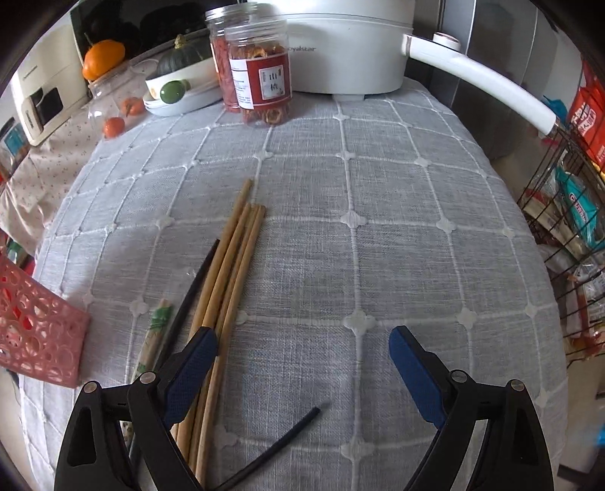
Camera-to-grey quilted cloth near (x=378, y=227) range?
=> Around 15.0 centimetres.
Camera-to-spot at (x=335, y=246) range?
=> Around 14.4 centimetres.
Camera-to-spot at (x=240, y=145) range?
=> Around 19.7 centimetres.
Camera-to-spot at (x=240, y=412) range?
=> Around 10.2 centimetres.
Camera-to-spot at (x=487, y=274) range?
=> Around 12.8 centimetres.
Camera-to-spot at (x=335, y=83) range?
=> Around 20.9 centimetres.
